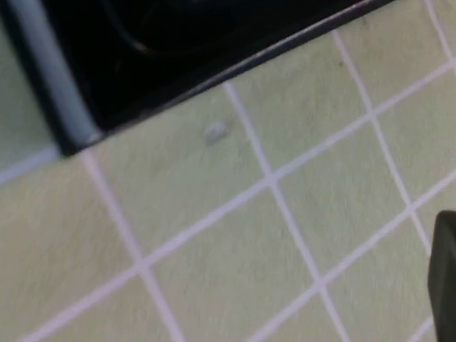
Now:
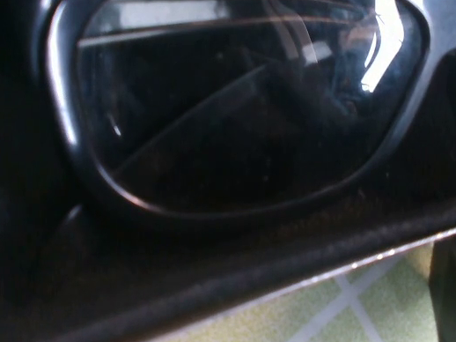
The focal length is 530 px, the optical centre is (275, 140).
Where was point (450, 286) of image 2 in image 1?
on the gripper
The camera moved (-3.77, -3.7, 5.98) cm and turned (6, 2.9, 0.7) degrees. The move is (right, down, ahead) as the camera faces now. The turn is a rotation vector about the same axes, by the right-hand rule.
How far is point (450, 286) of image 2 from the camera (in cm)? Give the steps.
In image 1: it moves with the camera, so can't triangulate
Depth ≈ 9.9 cm
